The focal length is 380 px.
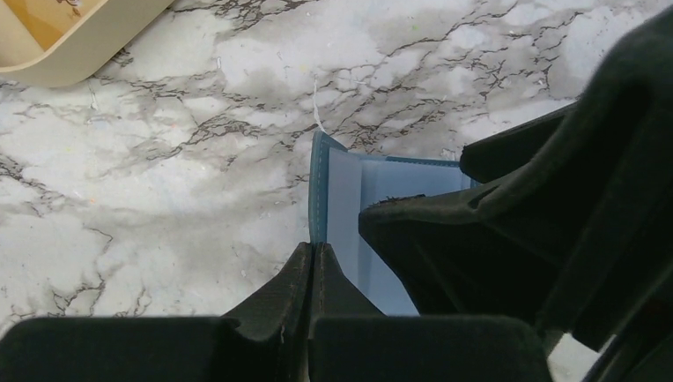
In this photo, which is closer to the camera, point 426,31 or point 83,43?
point 83,43

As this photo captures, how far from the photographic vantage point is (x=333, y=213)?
0.161 meters

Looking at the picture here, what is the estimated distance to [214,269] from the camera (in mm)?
226

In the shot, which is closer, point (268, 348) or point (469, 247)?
point (268, 348)

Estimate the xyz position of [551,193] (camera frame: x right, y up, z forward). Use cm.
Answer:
(3.6, 0.0, 6.4)

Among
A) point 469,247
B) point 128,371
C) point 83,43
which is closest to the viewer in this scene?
point 128,371

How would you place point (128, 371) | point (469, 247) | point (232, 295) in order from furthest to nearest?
point (232, 295) → point (469, 247) → point (128, 371)

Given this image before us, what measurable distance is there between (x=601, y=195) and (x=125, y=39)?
23.0cm

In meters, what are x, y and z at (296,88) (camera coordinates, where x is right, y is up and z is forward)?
(-0.024, 0.060, 0.226)

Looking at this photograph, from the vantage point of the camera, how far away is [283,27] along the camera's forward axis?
0.224 m

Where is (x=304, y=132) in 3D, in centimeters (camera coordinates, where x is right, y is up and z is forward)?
(-1.9, 3.4, 22.7)

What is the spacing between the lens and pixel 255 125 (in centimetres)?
22.5

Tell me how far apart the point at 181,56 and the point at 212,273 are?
12.8 cm

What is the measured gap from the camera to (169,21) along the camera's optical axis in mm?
219

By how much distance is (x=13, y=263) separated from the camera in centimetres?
21.7

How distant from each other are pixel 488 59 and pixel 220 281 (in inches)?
8.29

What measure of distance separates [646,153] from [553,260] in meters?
0.033

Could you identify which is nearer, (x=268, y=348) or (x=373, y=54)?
(x=268, y=348)

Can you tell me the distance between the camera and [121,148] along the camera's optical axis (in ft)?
0.720

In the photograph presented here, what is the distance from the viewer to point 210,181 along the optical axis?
8.82 inches

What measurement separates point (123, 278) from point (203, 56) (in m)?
0.139

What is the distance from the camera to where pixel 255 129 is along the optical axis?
225 mm

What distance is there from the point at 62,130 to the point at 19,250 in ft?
0.245
